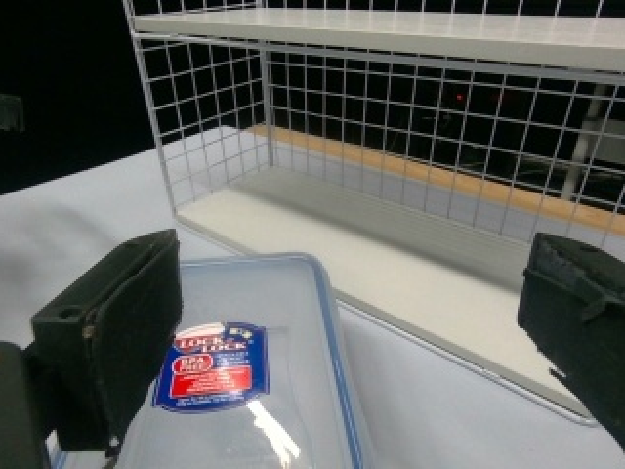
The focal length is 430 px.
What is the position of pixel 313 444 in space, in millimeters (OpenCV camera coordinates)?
(0, 83, 168)

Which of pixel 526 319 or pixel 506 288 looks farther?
pixel 506 288

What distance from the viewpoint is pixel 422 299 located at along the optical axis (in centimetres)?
32.0

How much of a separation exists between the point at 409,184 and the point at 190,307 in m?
0.333

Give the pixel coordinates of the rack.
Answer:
(442,147)

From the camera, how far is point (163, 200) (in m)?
0.503

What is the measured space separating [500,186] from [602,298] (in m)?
0.427

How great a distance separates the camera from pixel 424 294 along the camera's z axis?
1.069 feet

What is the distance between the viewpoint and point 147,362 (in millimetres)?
77

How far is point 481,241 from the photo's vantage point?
15.27 inches

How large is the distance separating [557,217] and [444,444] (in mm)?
290

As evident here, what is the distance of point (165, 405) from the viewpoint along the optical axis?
18.2 cm

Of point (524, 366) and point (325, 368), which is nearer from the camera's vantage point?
point (325, 368)

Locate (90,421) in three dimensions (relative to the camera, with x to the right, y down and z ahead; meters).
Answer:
(-0.034, 0.029, 0.064)

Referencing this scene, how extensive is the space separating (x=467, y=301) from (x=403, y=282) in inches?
1.97

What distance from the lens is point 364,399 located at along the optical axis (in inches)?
10.36

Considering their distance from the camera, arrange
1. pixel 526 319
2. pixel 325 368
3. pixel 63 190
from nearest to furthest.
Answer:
pixel 526 319 < pixel 325 368 < pixel 63 190

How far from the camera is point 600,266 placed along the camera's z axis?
7.5cm
